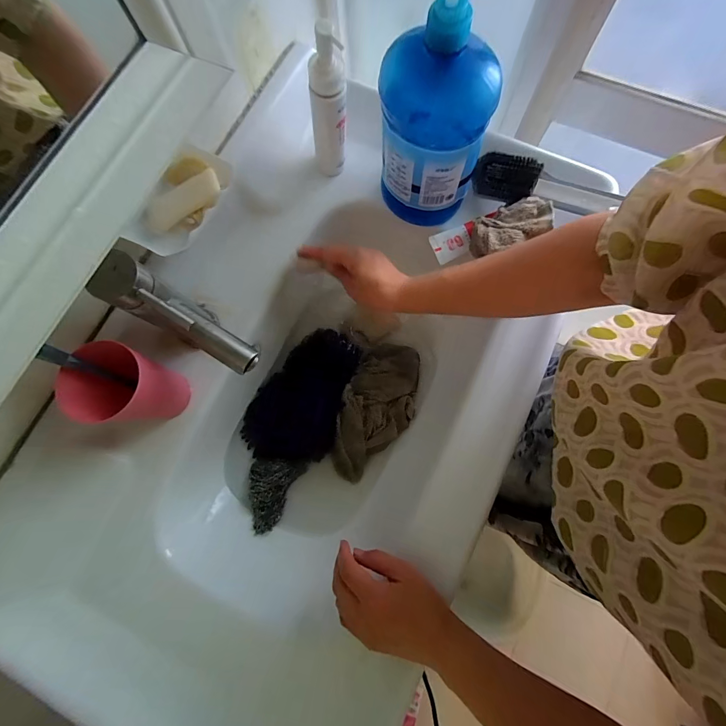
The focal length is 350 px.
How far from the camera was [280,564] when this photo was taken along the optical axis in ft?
1.466

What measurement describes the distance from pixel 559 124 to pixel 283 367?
1.864ft

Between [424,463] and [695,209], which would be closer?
[695,209]

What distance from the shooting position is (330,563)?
1.542 ft

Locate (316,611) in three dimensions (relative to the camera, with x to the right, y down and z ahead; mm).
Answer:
(-56, 300, 417)

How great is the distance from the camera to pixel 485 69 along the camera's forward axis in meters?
0.302

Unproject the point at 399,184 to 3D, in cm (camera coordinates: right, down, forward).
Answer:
(4.4, -21.6, 41.6)

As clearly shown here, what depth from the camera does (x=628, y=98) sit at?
1.548 feet

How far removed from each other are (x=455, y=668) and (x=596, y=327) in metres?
0.352

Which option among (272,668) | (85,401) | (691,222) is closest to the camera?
(691,222)

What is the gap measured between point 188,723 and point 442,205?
24.89 inches

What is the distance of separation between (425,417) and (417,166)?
31.6cm

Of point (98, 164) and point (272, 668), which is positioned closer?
point (98, 164)

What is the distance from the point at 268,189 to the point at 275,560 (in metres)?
0.496

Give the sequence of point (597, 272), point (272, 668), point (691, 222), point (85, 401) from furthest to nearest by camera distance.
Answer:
point (272, 668) → point (85, 401) → point (597, 272) → point (691, 222)

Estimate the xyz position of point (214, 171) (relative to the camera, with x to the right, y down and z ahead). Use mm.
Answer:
(-159, -205, 369)

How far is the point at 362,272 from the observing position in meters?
0.391

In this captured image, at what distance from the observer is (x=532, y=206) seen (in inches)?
16.46

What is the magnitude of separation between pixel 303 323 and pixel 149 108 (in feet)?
1.127

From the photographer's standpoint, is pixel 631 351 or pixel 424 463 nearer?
pixel 631 351

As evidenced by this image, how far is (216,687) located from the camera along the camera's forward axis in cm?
38.1

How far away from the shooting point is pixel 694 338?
0.222m

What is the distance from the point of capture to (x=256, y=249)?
49.6cm
